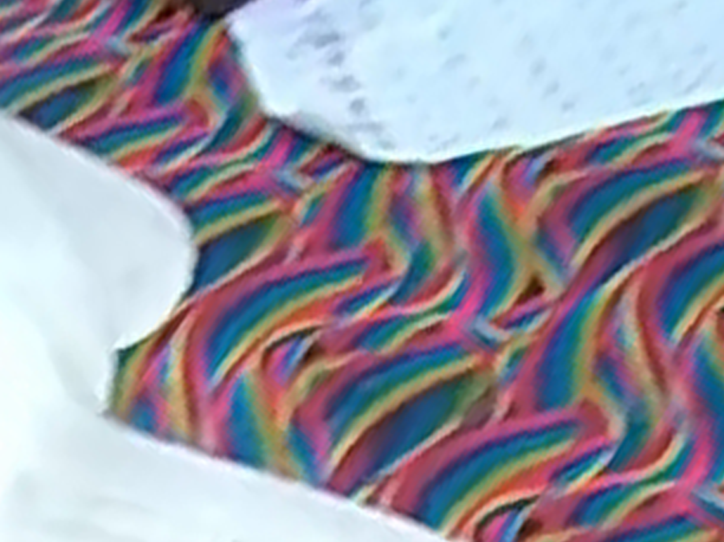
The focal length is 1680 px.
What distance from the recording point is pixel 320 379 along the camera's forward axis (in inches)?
18.57

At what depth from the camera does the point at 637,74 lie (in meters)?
0.552

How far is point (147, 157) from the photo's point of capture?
52.5cm

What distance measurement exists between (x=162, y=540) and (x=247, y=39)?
202 mm

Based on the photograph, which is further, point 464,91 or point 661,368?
point 464,91

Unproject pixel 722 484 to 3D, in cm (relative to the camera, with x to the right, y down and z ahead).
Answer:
(9.6, 5.7, 45.0)

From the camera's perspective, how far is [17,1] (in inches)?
22.50

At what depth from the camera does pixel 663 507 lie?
44.8 centimetres

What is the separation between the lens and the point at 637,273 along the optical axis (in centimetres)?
49.2

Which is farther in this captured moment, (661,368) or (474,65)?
(474,65)

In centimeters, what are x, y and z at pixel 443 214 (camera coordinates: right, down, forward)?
(2.5, -1.7, 51.2)

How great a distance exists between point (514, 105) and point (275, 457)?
150 mm

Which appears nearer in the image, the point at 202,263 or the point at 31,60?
the point at 202,263

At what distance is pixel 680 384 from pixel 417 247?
0.088 metres

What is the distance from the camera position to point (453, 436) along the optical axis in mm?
458

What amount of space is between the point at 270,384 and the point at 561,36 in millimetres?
165

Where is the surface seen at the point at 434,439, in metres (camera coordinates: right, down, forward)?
(0.020, 0.046, 0.458)

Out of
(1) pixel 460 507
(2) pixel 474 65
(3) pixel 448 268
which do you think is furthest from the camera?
(2) pixel 474 65

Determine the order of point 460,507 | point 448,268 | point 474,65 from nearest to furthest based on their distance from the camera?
1. point 460,507
2. point 448,268
3. point 474,65

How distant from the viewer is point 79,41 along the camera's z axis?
1.843 ft

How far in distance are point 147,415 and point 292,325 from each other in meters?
0.052

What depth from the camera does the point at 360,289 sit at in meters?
0.491

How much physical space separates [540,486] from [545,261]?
7.9 centimetres
